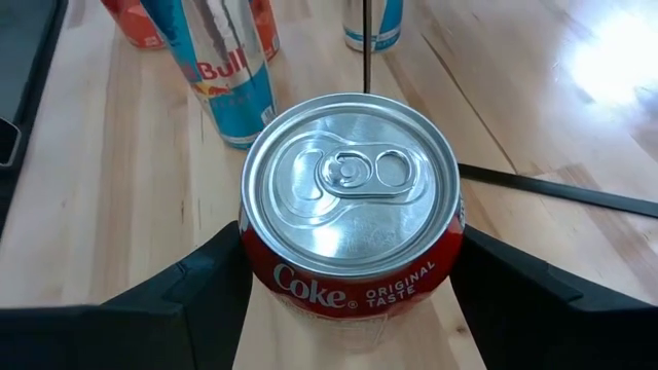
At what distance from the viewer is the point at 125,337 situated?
45mm

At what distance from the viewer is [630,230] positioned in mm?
196

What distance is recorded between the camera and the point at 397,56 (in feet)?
0.974

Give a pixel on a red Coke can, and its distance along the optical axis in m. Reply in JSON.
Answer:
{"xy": [351, 222], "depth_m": 0.079}

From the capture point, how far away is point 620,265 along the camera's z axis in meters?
0.186

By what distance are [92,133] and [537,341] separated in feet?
1.105

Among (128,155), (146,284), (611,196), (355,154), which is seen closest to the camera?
(146,284)

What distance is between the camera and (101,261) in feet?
0.721

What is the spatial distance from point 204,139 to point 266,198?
0.208 m

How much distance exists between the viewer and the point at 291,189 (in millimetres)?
83

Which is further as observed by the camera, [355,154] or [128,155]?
[128,155]

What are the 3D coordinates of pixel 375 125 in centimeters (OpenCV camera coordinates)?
(1.3, -1.5, 9.1)

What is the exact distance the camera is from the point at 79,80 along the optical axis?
32.5cm

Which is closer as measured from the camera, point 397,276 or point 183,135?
point 397,276

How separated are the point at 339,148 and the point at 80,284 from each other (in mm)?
219

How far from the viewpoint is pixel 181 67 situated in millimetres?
197

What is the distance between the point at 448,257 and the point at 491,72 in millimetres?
246

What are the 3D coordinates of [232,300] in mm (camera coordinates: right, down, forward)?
(-23, 30, 82)
